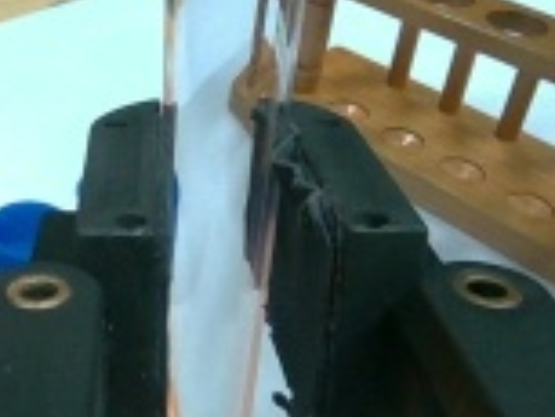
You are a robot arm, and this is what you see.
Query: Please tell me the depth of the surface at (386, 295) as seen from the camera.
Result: 7.9cm
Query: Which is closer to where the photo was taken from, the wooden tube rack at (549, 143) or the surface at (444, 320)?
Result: the surface at (444, 320)
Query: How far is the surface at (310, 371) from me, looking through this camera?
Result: 8.3cm
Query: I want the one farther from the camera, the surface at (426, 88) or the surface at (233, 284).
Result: the surface at (426, 88)
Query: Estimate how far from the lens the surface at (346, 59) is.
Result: 41.4cm
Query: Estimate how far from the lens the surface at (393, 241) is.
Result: 7.6cm
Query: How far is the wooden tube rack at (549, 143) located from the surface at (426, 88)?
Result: 6.1cm
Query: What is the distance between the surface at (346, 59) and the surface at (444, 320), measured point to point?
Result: 35.4cm
